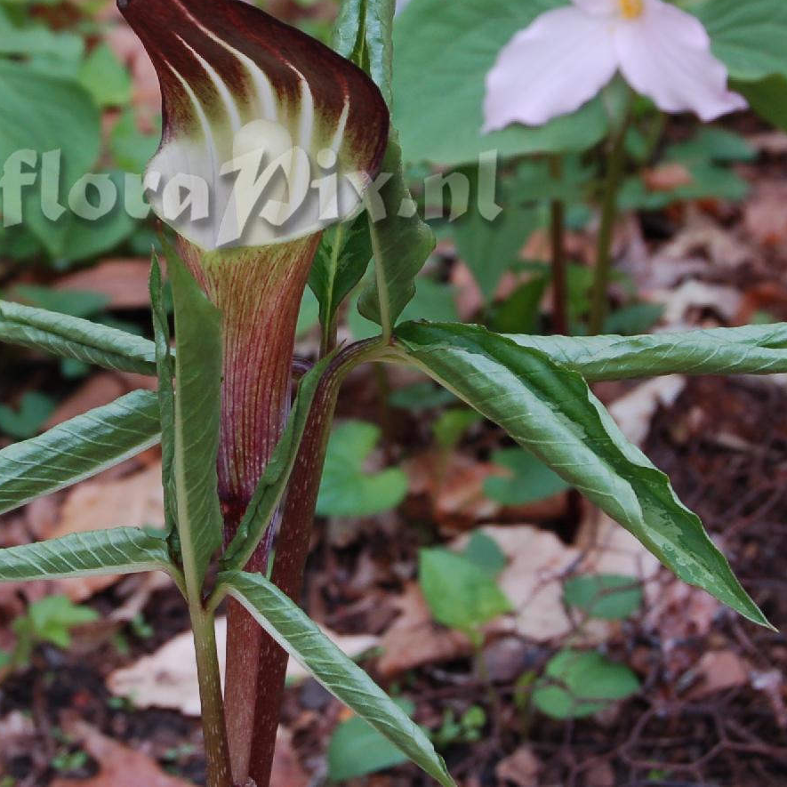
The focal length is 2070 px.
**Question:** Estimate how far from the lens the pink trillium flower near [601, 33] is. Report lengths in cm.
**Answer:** 55.8

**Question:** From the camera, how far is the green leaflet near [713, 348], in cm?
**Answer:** 38.4

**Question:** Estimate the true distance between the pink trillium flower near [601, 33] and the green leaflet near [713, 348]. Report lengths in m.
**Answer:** 0.188

